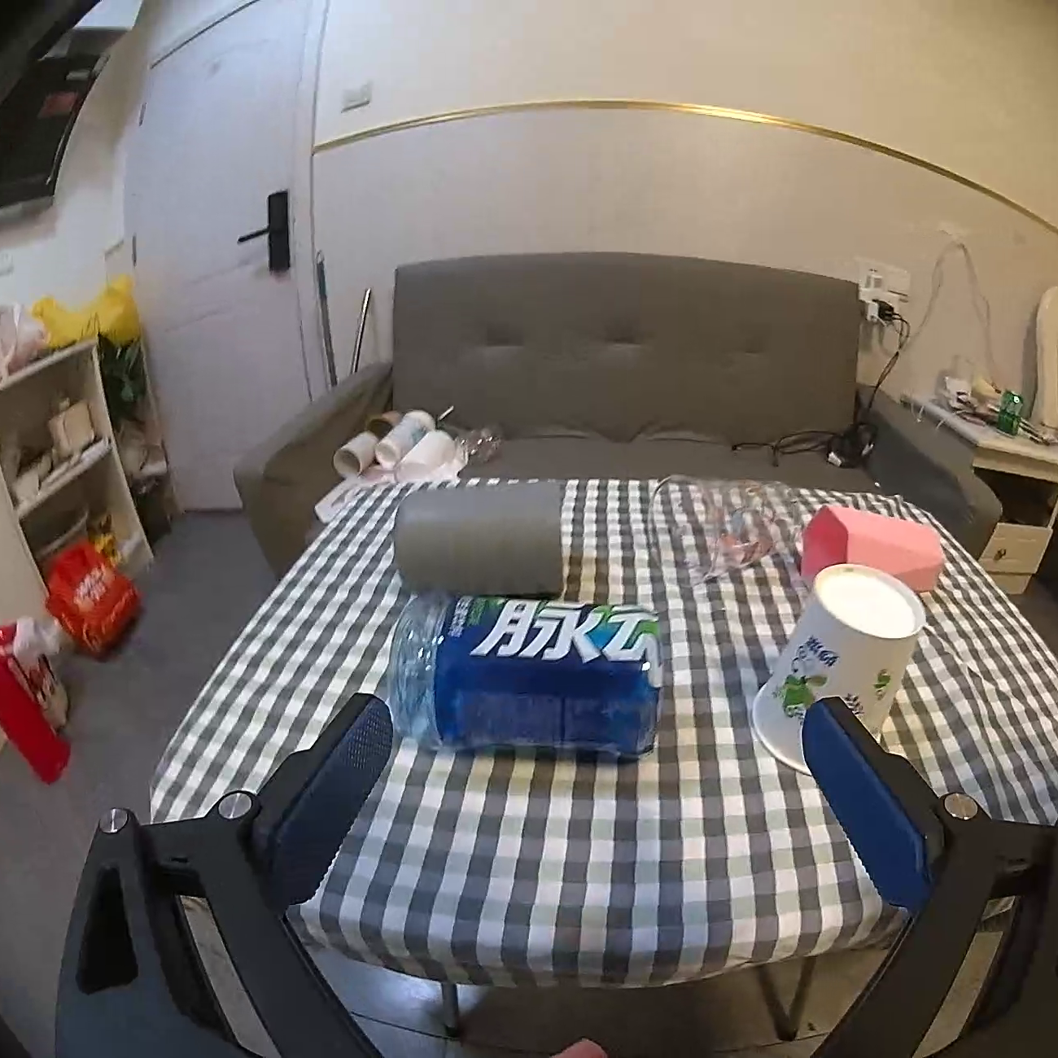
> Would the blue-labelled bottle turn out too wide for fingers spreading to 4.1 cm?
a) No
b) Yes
b
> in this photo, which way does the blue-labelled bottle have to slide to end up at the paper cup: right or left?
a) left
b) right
b
